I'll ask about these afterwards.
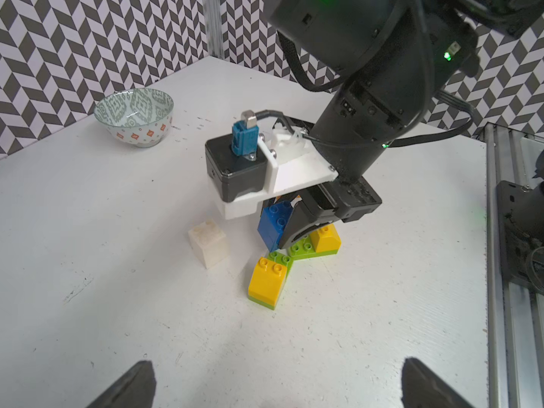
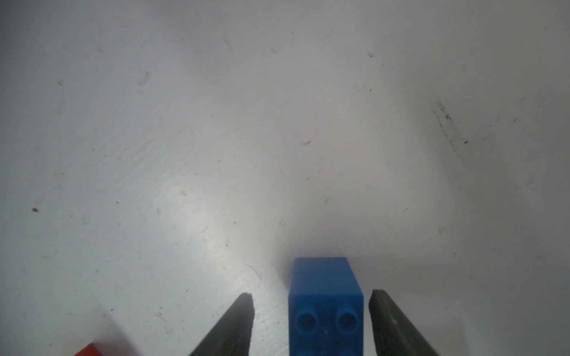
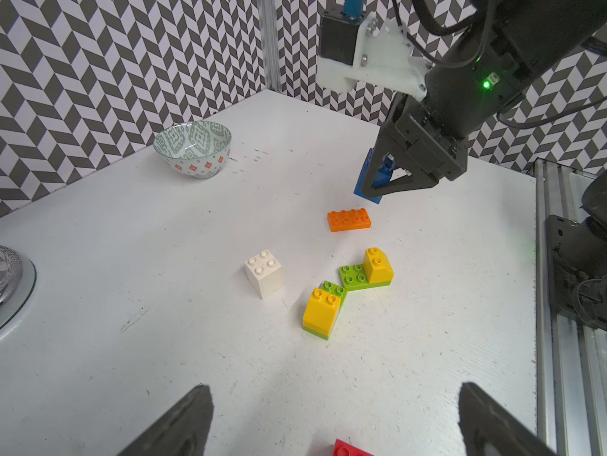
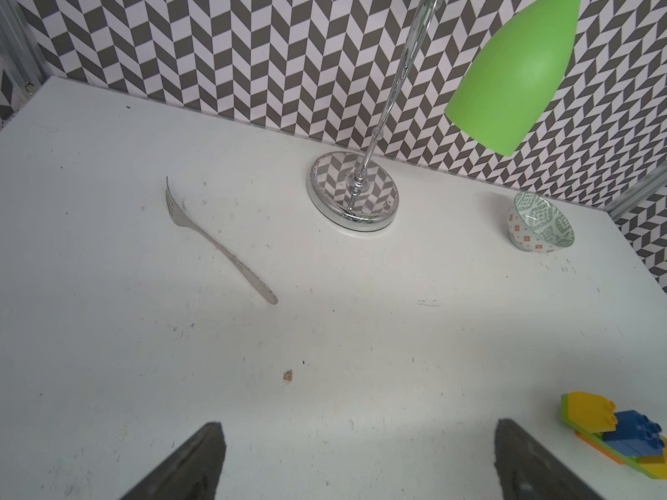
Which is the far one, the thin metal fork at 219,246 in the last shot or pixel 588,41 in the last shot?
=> Pixel 588,41 in the last shot
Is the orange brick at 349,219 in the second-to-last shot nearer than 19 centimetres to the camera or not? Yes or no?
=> No
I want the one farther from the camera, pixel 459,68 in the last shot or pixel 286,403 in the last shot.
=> Pixel 459,68 in the last shot
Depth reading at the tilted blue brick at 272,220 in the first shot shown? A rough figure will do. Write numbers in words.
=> Twenty-seven centimetres
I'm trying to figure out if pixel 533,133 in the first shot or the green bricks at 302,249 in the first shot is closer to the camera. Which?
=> The green bricks at 302,249 in the first shot
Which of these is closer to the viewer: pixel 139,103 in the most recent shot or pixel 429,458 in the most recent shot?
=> Pixel 429,458 in the most recent shot
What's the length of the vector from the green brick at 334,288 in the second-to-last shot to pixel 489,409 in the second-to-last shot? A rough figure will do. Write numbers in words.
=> Twenty-three centimetres
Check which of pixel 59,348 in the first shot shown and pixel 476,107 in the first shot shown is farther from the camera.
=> Pixel 476,107 in the first shot shown
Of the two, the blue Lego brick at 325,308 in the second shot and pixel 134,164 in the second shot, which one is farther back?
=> Pixel 134,164 in the second shot
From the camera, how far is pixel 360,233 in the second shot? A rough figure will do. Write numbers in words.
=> Eleven centimetres
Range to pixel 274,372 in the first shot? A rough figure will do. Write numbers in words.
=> Twenty-three centimetres
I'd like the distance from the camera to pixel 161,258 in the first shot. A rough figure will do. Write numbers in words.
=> Twenty-nine centimetres
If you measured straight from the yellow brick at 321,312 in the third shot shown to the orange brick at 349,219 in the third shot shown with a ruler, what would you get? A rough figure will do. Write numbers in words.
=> Sixteen centimetres
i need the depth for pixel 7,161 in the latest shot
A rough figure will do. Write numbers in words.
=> Thirty-two centimetres
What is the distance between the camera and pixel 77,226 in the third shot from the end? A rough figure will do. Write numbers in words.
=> Eleven centimetres
